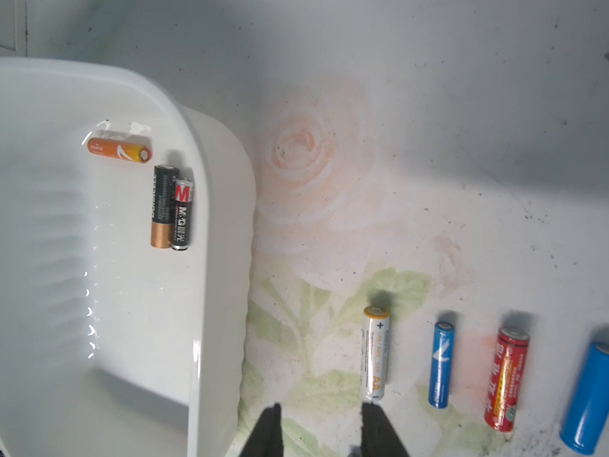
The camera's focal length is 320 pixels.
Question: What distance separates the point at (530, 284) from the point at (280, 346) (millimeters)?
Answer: 145 mm

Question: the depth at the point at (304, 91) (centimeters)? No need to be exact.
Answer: 18 cm

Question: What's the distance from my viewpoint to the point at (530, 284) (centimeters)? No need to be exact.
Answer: 16 cm

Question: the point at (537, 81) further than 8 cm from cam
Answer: Yes

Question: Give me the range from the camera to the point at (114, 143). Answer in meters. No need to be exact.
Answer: 0.21 m

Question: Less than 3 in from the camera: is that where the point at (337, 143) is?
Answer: No

